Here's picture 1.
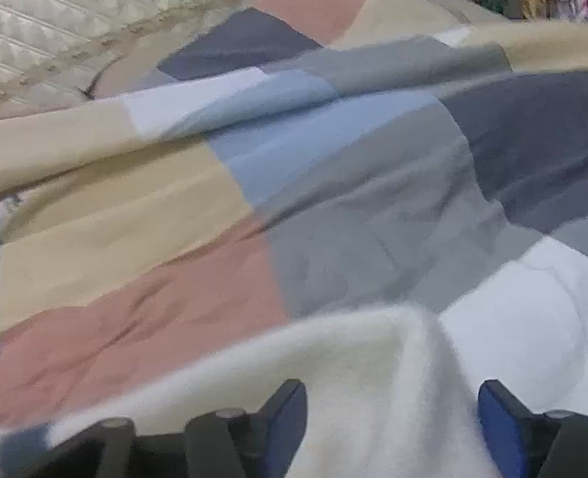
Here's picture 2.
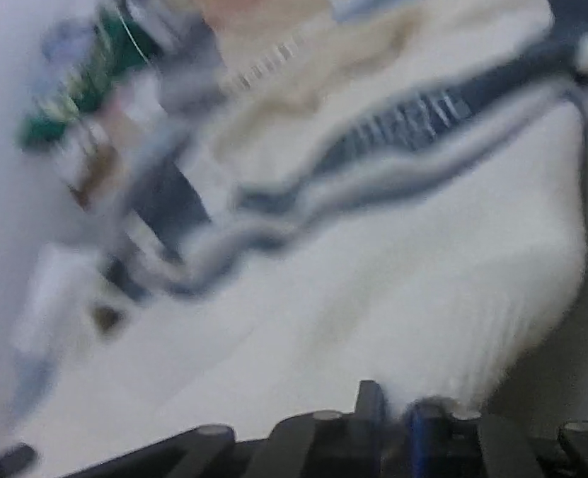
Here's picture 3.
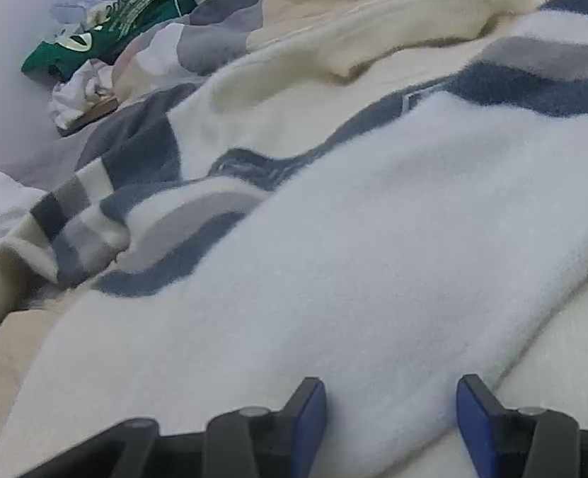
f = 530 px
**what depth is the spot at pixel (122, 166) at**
I'd estimate 0.571 m.

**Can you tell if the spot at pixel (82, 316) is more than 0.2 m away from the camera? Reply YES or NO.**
YES

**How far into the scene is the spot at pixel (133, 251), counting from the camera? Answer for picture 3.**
I'd estimate 0.407 m.

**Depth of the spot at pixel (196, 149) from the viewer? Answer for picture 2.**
Approximately 0.712 m.

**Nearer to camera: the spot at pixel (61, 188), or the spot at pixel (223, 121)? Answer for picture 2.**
That would be the spot at pixel (223, 121).

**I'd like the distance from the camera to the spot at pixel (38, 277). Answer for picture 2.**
About 0.812 m from the camera.

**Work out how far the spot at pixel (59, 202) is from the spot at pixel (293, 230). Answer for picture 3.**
It comes to 0.425 m.

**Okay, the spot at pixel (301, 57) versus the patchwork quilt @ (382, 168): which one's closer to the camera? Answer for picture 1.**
The patchwork quilt @ (382, 168) is nearer.

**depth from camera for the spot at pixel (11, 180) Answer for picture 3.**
That's 0.659 m.

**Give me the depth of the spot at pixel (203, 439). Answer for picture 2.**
I'd say 0.088 m.

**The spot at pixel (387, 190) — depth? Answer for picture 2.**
It's 0.421 m away.

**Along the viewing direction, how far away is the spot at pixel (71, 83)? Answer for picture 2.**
I'd say 1.359 m.

